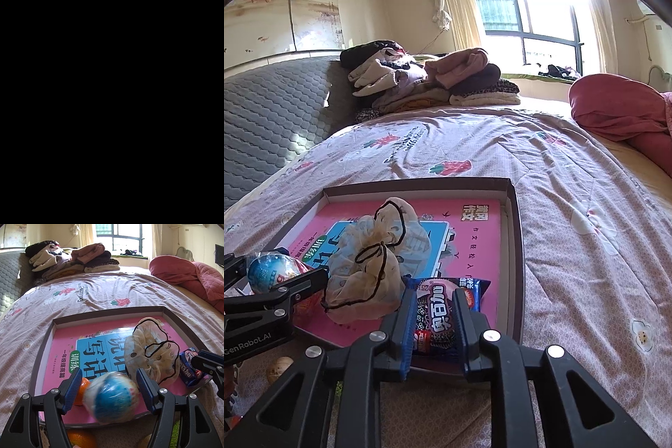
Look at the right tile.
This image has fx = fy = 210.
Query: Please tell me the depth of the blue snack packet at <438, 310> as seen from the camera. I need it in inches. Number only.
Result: 4.9
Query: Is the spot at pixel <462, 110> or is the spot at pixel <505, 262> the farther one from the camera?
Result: spot at pixel <462, 110>
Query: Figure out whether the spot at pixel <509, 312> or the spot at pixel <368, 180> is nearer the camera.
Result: spot at pixel <509, 312>
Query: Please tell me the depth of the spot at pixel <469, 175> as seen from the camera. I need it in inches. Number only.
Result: 13.5
